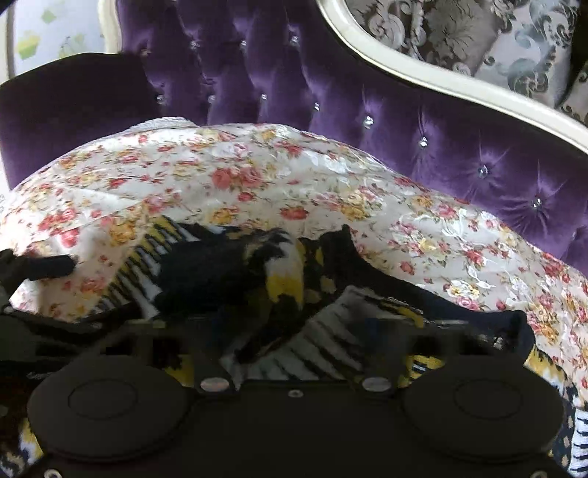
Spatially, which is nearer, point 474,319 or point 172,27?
point 474,319

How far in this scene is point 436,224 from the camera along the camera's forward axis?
0.881ft

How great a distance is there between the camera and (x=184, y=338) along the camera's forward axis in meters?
0.08

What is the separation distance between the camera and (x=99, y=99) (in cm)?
34.8

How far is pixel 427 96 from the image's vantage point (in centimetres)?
32.3

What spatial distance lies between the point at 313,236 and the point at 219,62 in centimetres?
39.3

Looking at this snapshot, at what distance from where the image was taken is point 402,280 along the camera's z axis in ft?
0.66

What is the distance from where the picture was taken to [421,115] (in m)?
0.34

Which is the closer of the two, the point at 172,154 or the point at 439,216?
the point at 439,216

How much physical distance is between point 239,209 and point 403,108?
0.28 metres

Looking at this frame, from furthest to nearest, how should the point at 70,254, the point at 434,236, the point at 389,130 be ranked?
the point at 389,130 → the point at 434,236 → the point at 70,254

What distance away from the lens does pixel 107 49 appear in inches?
13.87

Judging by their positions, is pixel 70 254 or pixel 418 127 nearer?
pixel 70 254

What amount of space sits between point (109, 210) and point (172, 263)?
0.13m

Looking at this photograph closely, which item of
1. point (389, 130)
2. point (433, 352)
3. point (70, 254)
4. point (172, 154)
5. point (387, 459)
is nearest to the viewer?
point (387, 459)

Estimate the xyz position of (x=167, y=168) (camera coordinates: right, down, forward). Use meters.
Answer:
(-0.156, -0.088, 0.295)

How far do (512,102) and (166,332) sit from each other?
0.44 metres

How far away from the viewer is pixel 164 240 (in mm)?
181

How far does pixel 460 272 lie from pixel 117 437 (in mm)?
265

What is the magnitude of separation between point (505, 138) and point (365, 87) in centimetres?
22.1

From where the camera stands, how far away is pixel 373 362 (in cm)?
6.6

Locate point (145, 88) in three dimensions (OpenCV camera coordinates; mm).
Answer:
(-292, -295, 407)

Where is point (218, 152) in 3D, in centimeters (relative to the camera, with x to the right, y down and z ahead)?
(-10.3, -11.6, 33.3)
